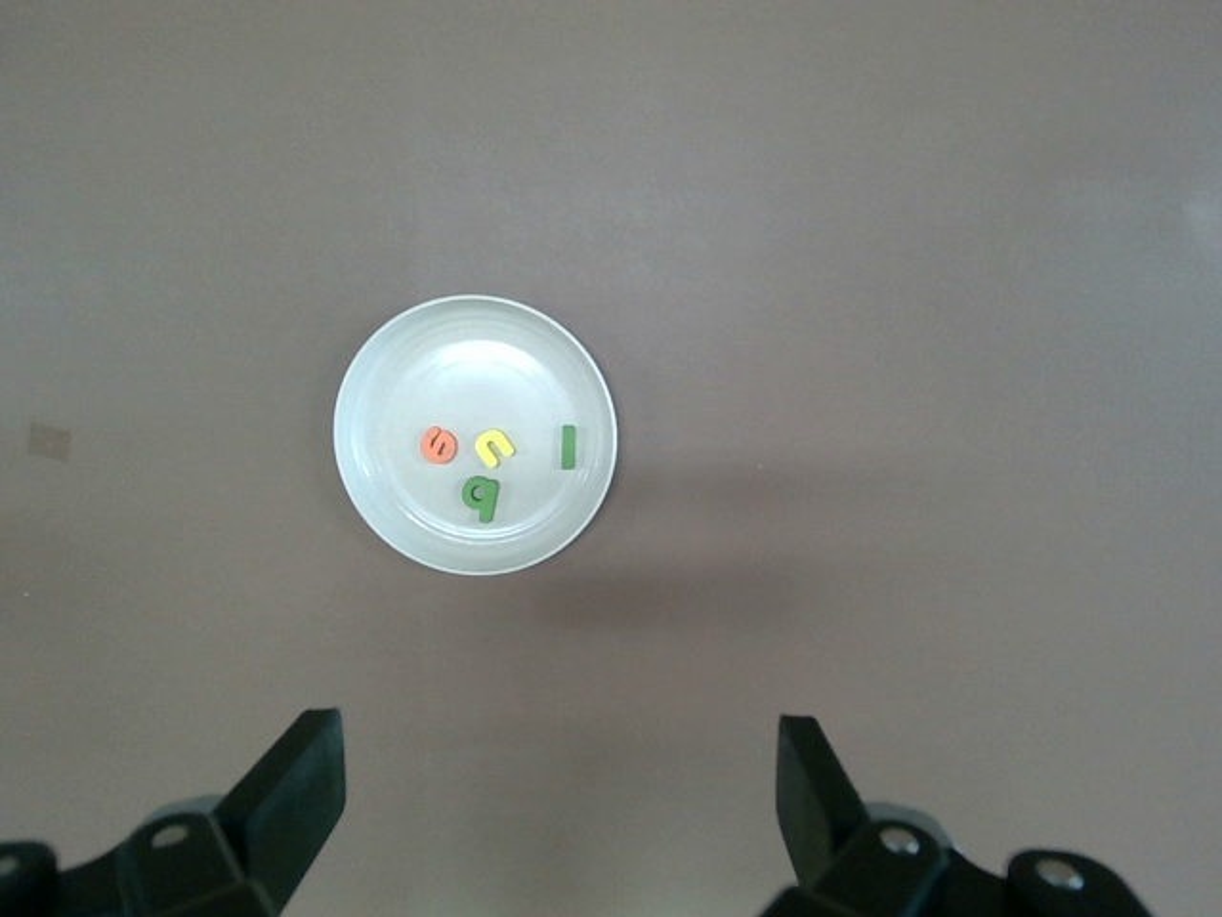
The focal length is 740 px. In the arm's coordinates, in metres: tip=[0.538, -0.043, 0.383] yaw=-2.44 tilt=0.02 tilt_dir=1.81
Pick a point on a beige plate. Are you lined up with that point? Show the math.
Beige plate: at (400, 384)
Where the gripper would land: (600, 476)
Error right in the picture: about -0.144 m
Error up in the picture: about 0.065 m
Picture right, in the arm's axes = (cos(yaw), sin(yaw)) = (cos(-2.44), sin(-2.44)) = (-0.764, -0.645)
Picture up, in the arm's axes = (-sin(yaw), cos(yaw)) = (0.645, -0.764)
Move = error right * picture right + error up * picture up = -0.144 * (-0.764, -0.645) + 0.065 * (0.645, -0.764) = (0.152, 0.043) m
New position = tip + move = (0.538, -0.043) + (0.152, 0.043) = (0.690, 0.000) m
Distance to move = sqrt(0.152^2 + 0.043^2) = 0.158 m
Lined up (within 0.02 m)? 0.158 >= 0.02, so no
